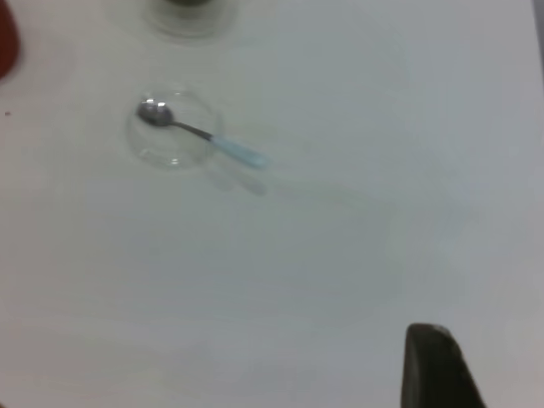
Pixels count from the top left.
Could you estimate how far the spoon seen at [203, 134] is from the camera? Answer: 22.2 in.
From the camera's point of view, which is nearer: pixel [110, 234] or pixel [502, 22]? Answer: Pixel [110, 234].
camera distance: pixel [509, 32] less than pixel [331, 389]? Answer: No.
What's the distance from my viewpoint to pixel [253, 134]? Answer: 22.4 in.
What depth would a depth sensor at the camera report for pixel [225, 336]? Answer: 18.6 in.
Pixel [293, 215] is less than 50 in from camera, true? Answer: Yes.
